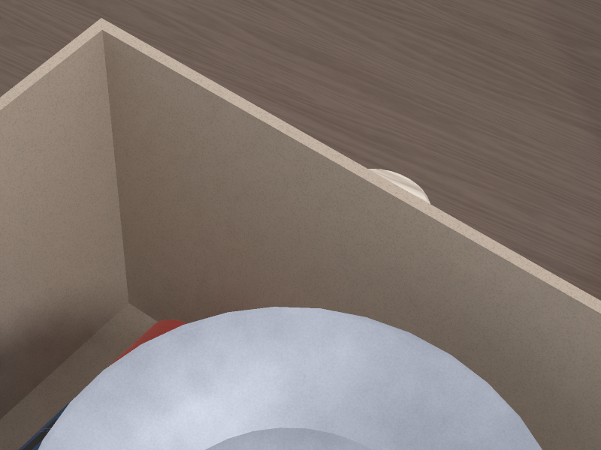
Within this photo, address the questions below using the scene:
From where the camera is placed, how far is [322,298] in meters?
1.034

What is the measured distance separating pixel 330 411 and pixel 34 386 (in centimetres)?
26.7

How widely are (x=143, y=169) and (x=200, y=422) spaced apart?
20.1 centimetres

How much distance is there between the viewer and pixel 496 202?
248.9cm

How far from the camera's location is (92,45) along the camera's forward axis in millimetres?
1014

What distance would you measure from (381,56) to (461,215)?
29.9cm

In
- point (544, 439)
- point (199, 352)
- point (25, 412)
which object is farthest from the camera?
point (25, 412)

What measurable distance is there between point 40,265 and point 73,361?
91 mm

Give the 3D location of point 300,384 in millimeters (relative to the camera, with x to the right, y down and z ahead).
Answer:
(0, 74, 925)

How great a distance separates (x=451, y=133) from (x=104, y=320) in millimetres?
1450

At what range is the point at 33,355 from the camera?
1.116 metres

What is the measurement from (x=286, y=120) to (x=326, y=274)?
1575mm

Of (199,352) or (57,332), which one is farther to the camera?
(57,332)

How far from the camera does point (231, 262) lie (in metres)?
1.071

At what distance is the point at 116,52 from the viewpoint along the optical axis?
3.343 feet

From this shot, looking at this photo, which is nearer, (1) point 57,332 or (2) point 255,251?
(2) point 255,251

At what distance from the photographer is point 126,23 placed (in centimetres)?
270.7

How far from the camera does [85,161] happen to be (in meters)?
1.062

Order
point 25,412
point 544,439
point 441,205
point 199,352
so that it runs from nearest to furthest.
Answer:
point 199,352 → point 544,439 → point 25,412 → point 441,205

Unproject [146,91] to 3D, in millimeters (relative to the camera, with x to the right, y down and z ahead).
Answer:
(-78, -68, 1023)

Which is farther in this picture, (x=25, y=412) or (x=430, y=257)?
(x=25, y=412)

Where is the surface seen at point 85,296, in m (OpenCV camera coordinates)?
(-0.121, 0.040, 1.131)

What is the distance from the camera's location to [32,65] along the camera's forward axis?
265.2 cm
